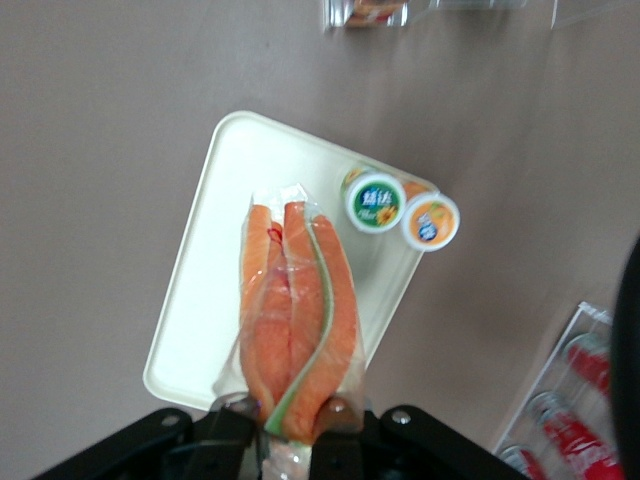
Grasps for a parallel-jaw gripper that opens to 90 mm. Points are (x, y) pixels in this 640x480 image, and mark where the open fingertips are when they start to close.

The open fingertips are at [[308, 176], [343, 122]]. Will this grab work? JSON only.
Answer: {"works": false, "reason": "slips"}

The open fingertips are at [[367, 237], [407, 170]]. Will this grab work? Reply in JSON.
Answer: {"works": true}

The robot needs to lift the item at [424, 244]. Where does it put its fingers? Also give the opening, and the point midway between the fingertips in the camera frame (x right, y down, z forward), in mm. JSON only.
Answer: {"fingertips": [[363, 234], [395, 164]], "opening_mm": 77, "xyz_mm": [55, -40, 385]}

